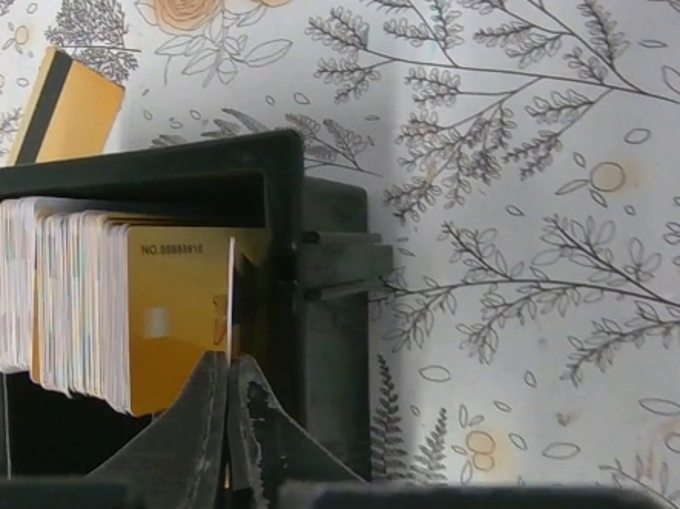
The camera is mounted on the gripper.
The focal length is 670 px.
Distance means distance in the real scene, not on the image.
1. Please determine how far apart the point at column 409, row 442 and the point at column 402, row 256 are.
6.6cm
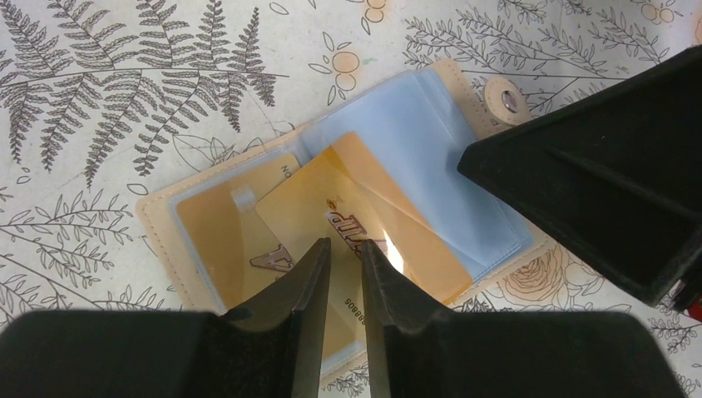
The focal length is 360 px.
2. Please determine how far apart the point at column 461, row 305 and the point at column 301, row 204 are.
8.6cm
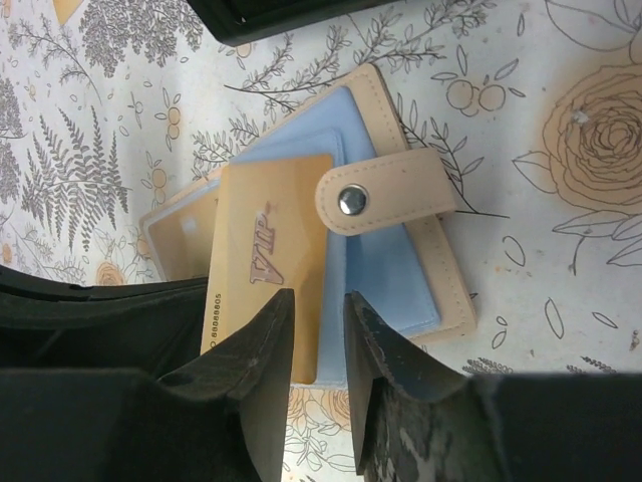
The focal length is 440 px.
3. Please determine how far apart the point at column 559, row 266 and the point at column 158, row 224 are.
18.8cm
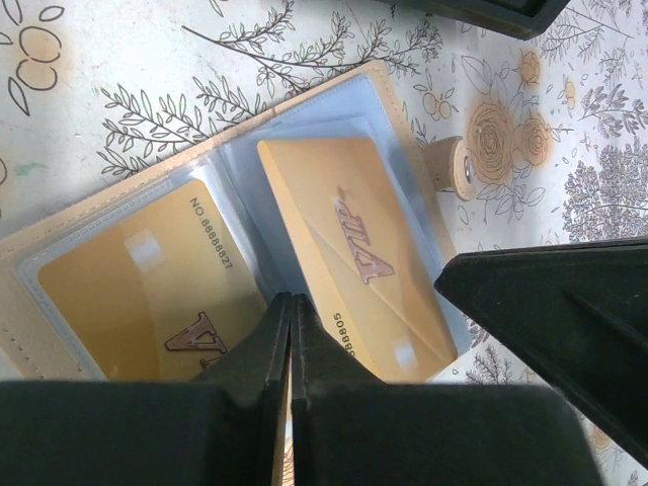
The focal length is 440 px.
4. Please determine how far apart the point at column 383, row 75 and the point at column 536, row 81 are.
11.8cm
